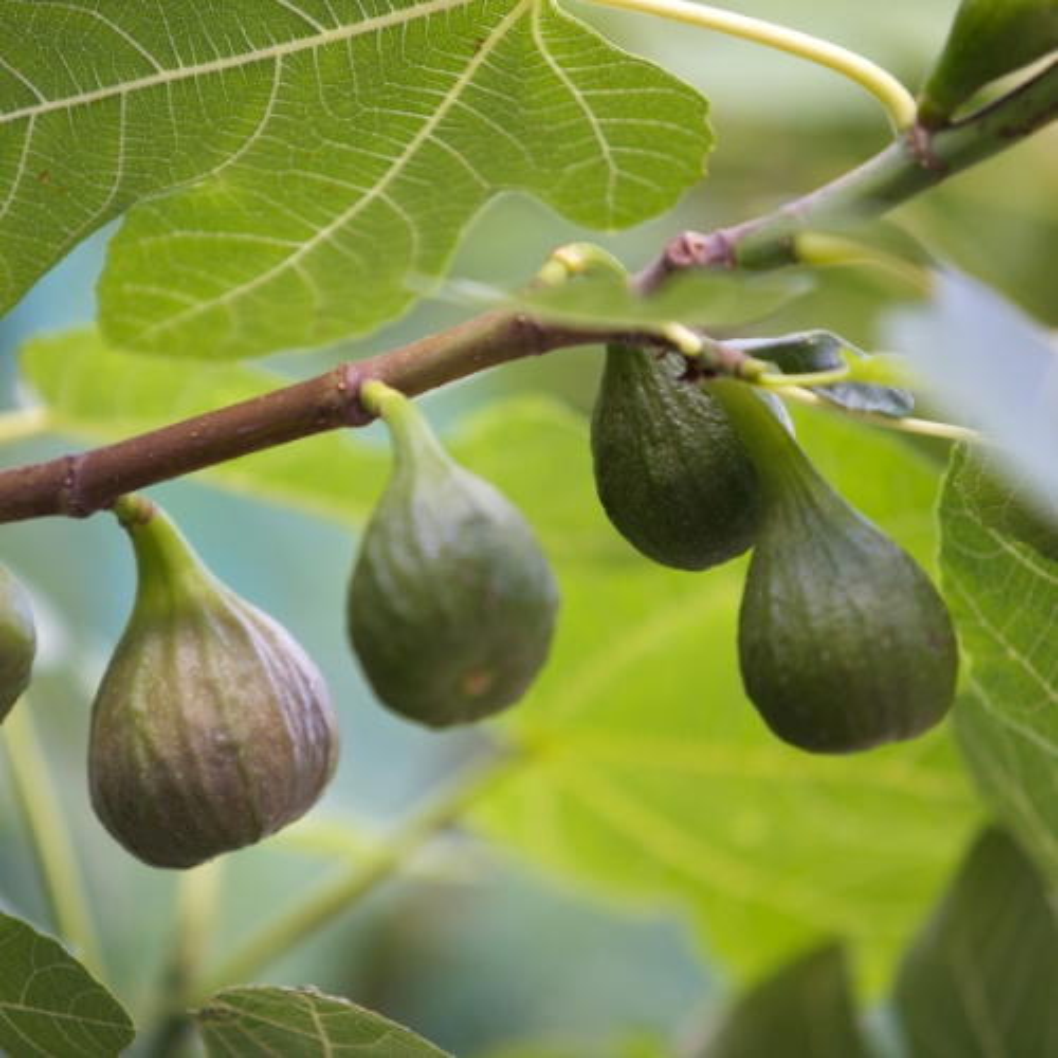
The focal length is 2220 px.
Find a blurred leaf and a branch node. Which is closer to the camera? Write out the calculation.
Blurred leaf: pixel (718, 764), depth ≈ 53.0 cm
Branch node: pixel (75, 489), depth ≈ 33.9 cm
Compare the depths: 33.9 < 53.0
Closer to the camera: branch node
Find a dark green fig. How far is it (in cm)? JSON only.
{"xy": [204, 714], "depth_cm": 33.5}
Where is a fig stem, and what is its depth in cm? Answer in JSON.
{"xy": [354, 879], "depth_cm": 50.3}
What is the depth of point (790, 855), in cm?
53.5
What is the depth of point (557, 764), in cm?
54.7
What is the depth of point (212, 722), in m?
0.334
